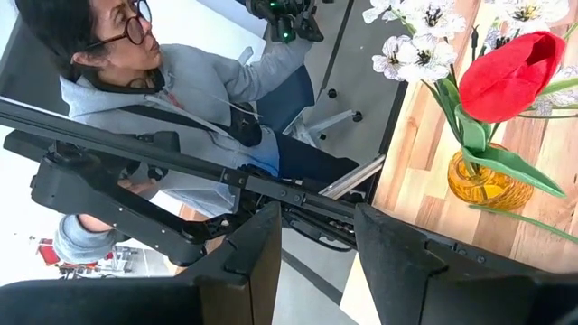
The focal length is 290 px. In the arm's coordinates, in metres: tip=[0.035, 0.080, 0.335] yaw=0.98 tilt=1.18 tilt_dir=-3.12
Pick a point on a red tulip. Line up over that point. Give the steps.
Red tulip: at (510, 73)
Going straight down, the gripper lands: right of the picture
Error right in the picture ≈ 0.060 m (measured parallel to the ground, though from here the point appears left of the landing spot)
Error up in the picture ≈ 0.049 m
Picture right, in the arm's axes = (cos(yaw), sin(yaw)) = (cos(0.98), sin(0.98)) = (0.557, 0.830)
Picture up, in the arm's axes = (-sin(yaw), cos(yaw)) = (-0.830, 0.557)
Move = error right · picture right + error up · picture up = 0.060 · (0.557, 0.830) + 0.049 · (-0.830, 0.557) = (-0.007, 0.077) m
Goal = tip + move = (0.035, 0.080) + (-0.007, 0.077) = (0.028, 0.157) m
Distance to move = √((-0.007)² + 0.077²) = 0.077 m
Lined up already (within 0.02 m)? 0.077 ≥ 0.02, so no
